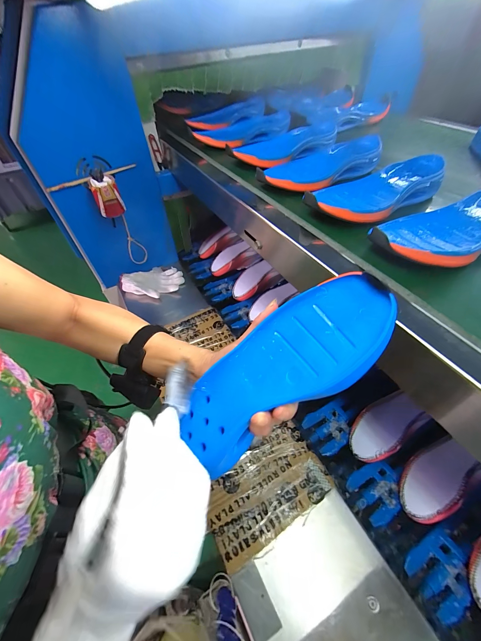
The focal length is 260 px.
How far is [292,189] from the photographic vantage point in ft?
1.552

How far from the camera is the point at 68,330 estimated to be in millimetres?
345

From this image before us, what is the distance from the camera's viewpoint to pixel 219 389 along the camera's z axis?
0.926 feet

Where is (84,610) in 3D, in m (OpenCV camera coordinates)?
(-0.089, 0.165, 0.149)

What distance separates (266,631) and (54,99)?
45.85 inches

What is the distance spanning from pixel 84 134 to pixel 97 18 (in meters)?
0.259

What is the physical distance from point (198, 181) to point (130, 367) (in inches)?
18.46

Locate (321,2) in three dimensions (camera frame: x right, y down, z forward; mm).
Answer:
(246, -965, 796)

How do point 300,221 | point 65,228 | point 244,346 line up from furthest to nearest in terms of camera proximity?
point 65,228, point 300,221, point 244,346

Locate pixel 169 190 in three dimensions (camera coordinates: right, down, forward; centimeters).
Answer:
(-22.3, -40.5, 81.8)

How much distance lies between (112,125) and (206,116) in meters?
0.272

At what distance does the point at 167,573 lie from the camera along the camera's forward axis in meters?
0.155

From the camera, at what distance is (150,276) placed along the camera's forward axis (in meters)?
0.921

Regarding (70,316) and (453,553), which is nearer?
(70,316)

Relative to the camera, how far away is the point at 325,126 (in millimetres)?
603

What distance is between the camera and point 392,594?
0.415 m

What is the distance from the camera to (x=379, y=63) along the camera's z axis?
0.841 m

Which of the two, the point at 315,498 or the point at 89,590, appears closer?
the point at 89,590

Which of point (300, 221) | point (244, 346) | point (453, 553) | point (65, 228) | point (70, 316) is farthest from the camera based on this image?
point (65, 228)

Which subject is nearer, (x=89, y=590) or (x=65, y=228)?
(x=89, y=590)

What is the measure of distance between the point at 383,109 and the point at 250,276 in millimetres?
600

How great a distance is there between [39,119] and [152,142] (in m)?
0.279

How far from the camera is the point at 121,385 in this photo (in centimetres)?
37.9
